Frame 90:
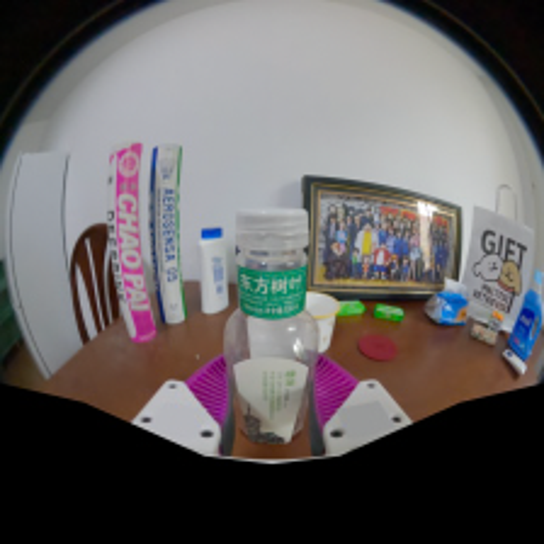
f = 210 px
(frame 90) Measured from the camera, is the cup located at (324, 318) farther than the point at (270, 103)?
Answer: No
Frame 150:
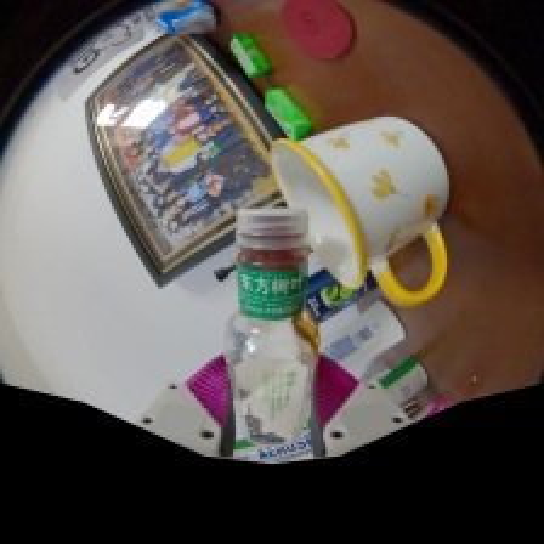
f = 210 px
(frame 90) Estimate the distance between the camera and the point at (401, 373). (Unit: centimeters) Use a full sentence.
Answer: Judging by eye, the point at (401, 373) is 29.2 cm from the camera.
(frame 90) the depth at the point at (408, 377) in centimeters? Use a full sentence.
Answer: The camera sees the point at (408, 377) at a depth of 27.6 cm.
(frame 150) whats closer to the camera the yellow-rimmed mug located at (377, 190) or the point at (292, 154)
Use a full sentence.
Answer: Looking at the yellow-rimmed mug located at (377, 190) and the point at (292, 154), what sits nearer the lens is the yellow-rimmed mug located at (377, 190).
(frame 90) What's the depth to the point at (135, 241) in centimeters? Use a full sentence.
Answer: The point at (135, 241) lies at roughly 31.3 cm from the camera.
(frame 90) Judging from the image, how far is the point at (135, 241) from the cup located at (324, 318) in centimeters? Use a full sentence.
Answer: Taking depth into account, the point at (135, 241) and the cup located at (324, 318) are 35.2 cm apart.
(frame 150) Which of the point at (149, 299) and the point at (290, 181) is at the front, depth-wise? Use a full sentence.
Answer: Comparing how far the point at (149, 299) and the point at (290, 181) are from the camera, the nearer is the point at (290, 181).
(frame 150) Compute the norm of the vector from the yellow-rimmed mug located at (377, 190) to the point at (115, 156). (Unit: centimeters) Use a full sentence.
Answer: distance from the yellow-rimmed mug located at (377, 190) to the point at (115, 156) is roughly 48.0 cm
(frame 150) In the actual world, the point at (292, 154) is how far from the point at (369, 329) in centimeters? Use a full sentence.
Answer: The direct distance between the point at (292, 154) and the point at (369, 329) works out to 26.8 cm.
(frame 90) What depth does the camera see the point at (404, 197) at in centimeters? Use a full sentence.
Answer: In camera coordinates, the point at (404, 197) has a depth of 53.0 cm.
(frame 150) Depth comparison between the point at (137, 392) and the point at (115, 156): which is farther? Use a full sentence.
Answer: When the point at (137, 392) and the point at (115, 156) are compared by camera distance, the farther is the point at (137, 392).
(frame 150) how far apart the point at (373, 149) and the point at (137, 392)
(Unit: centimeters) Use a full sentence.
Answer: The distance from the point at (373, 149) to the point at (137, 392) is 81.5 cm.
